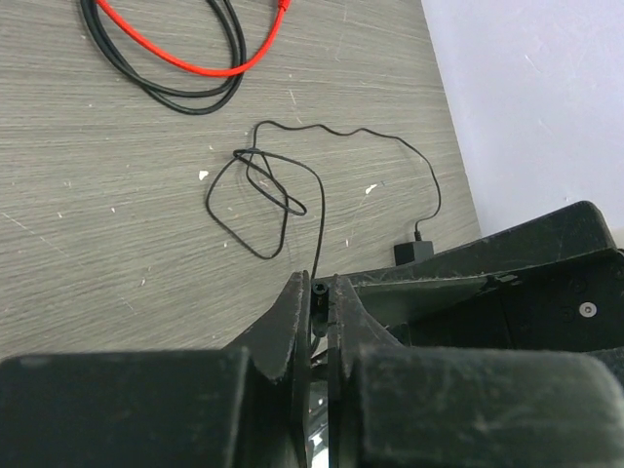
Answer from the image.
The actual distance between the surface at (x=424, y=382) and the surface at (x=439, y=223) is close to 25in.
The direct distance between the surface at (x=367, y=213) and the surface at (x=234, y=200) works out to 7in.
In this image, the depth of the surface at (x=284, y=114) is roughly 17in.
The surface at (x=367, y=213) has a depth from the camera of 20in.
The estimated distance from the surface at (x=284, y=114) to the surface at (x=69, y=21) is 8in.
Relative to the camera, the surface at (x=234, y=200) sits at a depth of 15in.
